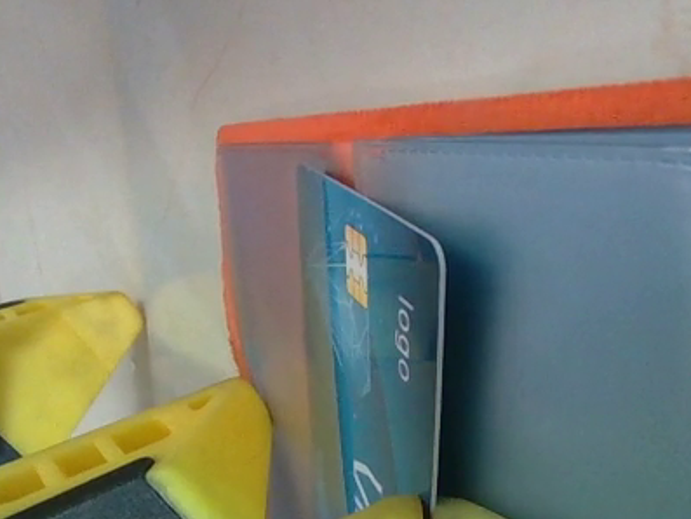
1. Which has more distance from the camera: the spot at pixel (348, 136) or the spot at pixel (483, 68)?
The spot at pixel (348, 136)
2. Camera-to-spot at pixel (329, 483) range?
Roughly 131 millimetres
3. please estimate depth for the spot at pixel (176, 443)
Roughly 133 millimetres
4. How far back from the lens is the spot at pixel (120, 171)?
Roughly 238 millimetres
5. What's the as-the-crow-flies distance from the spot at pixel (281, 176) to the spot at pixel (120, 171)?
Roughly 121 millimetres
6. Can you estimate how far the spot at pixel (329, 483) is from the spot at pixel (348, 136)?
Roughly 66 millimetres
